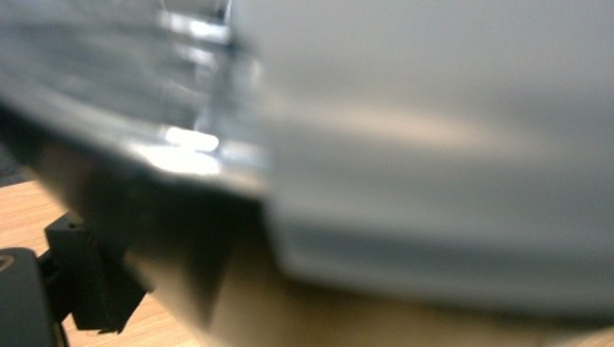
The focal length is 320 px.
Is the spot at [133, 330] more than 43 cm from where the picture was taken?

No

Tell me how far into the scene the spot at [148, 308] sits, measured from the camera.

0.275 m, roughly.

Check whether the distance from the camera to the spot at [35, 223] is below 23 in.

Yes

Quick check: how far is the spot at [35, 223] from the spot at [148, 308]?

I get 0.168 m.

